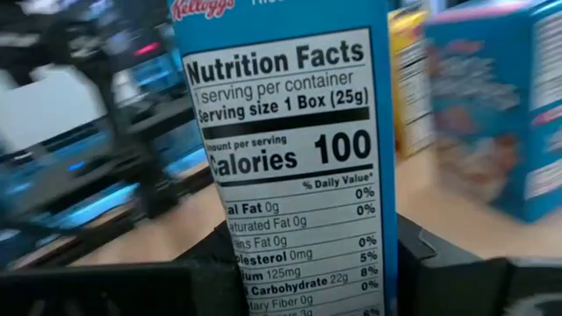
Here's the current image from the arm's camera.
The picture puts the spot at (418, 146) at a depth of 26.4 cm.
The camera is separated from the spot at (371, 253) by 6.1 cm.
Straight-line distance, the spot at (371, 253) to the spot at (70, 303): 5.2 cm.
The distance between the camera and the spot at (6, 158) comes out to 276.3 cm.
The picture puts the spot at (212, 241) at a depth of 6.8 cm.
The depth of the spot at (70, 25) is 35.7 cm.
